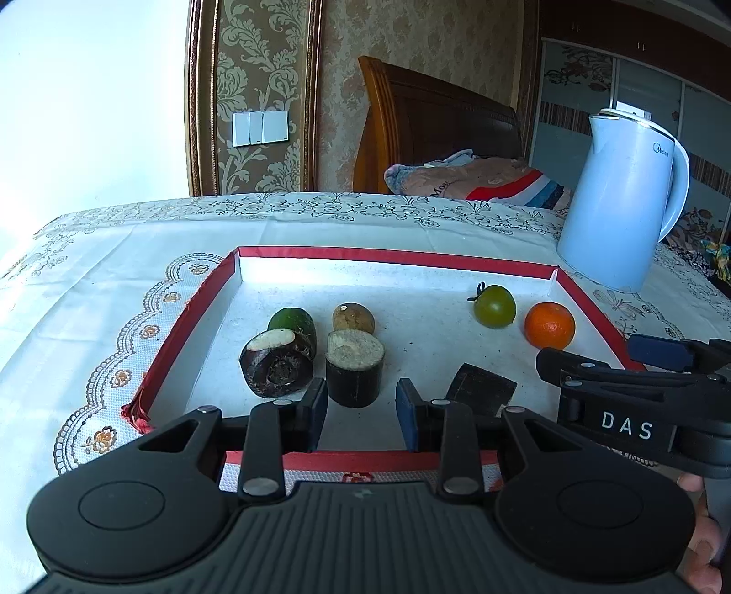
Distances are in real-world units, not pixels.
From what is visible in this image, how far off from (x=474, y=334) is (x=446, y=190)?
0.866 m

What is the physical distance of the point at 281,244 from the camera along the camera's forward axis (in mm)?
376

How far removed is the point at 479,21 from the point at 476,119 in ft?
2.242

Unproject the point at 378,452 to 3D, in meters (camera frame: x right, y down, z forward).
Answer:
(0.007, 0.065, 0.140)

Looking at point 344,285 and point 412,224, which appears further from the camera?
point 412,224

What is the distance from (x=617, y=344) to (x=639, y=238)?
226mm

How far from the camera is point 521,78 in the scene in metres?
2.091

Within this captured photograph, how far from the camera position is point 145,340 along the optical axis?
22.5cm

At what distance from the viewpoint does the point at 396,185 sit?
110.3cm

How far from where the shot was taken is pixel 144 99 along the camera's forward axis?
55.3 centimetres

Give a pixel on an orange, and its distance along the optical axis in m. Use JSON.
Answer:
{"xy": [549, 325], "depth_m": 0.232}

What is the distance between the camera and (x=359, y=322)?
0.232m

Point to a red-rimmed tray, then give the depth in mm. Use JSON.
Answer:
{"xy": [393, 256], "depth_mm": 299}

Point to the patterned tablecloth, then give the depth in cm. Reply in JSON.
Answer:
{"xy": [114, 283], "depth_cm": 28.5}

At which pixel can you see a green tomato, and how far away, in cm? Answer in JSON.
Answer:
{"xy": [495, 306], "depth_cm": 25.2}

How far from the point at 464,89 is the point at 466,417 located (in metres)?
1.900

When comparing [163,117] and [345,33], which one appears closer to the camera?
[163,117]

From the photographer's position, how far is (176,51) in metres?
0.527

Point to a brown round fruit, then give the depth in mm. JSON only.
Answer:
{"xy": [353, 318], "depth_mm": 232}

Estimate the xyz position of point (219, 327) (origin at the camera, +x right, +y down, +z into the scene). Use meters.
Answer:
(-0.107, 0.018, 0.243)

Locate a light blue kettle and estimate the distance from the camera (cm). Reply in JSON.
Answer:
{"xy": [624, 201], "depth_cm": 32.2}

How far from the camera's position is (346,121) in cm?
107.0

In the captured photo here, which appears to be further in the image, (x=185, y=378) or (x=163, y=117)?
(x=163, y=117)
